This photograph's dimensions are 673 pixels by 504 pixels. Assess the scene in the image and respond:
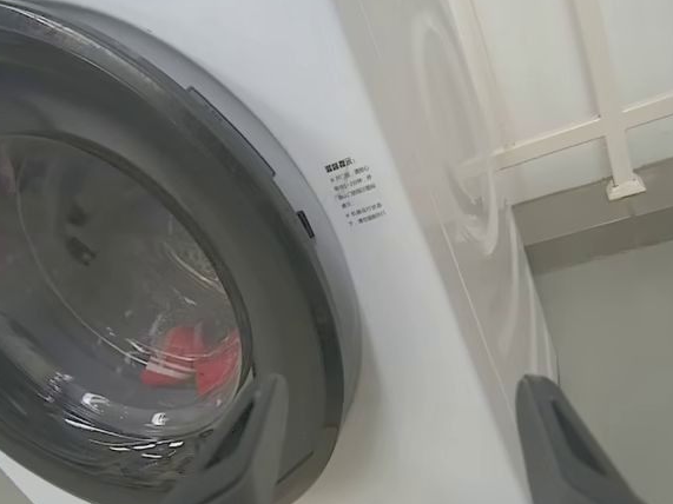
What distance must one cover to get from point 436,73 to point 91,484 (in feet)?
1.699

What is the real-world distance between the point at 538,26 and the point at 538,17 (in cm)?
1.5

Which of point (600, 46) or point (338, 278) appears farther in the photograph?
point (600, 46)

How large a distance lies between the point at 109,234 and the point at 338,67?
298mm

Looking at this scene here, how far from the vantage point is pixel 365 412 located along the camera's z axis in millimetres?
478

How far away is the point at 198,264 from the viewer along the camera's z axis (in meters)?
0.533

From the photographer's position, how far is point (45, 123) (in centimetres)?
41.0

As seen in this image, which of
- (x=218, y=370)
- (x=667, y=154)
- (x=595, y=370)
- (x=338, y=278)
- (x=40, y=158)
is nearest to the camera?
(x=338, y=278)

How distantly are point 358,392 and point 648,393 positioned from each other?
1.578 feet

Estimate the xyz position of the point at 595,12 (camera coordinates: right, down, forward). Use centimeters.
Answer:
(43.0, -39.8, 95.8)

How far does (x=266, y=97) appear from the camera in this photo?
0.382 meters

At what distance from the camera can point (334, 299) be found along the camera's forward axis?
0.397 m

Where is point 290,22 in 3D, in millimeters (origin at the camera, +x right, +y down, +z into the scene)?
(-27, -135, 356)

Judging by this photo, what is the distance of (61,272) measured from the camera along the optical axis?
59.3 centimetres

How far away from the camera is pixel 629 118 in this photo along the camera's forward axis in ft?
3.369

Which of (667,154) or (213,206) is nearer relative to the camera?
(213,206)

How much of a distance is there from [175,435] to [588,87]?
3.003 ft

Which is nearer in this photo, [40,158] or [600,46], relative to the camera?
[40,158]

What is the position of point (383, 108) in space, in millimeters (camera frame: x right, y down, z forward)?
(31, -92, 380)

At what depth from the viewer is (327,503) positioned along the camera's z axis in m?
0.545

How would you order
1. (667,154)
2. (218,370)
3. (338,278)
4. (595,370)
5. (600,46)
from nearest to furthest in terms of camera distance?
(338,278), (218,370), (595,370), (600,46), (667,154)

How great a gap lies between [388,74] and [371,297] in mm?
156

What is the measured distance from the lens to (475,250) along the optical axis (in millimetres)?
505
